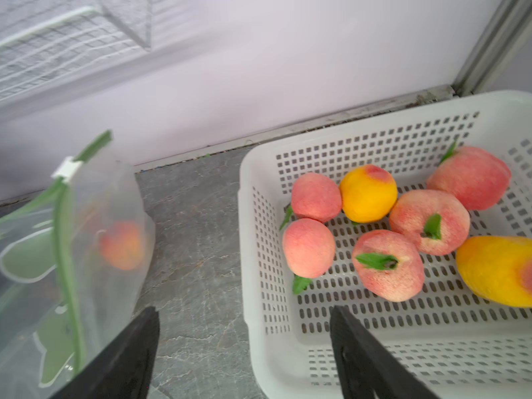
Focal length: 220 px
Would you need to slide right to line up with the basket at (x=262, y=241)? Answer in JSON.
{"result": true}
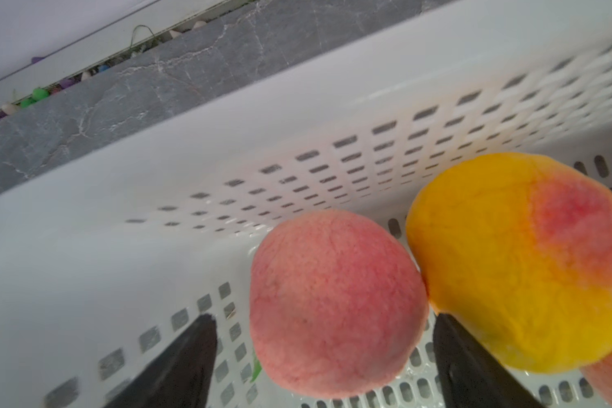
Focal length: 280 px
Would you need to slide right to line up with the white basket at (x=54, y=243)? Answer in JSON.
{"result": false}
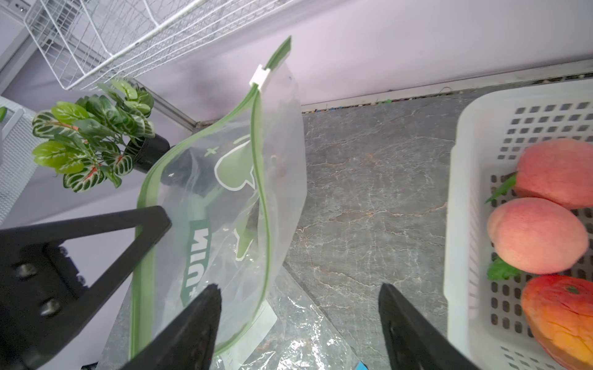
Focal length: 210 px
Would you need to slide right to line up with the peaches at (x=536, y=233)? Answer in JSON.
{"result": true}
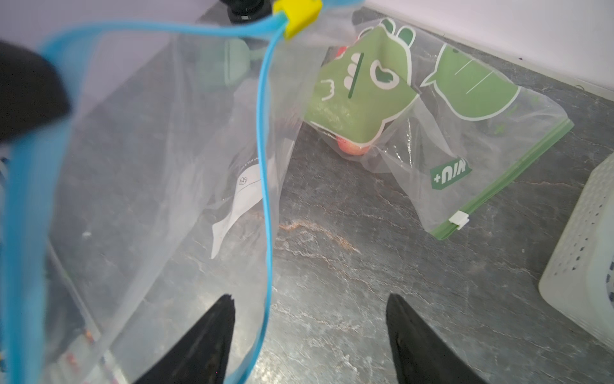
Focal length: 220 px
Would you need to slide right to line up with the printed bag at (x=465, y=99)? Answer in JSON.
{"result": true}
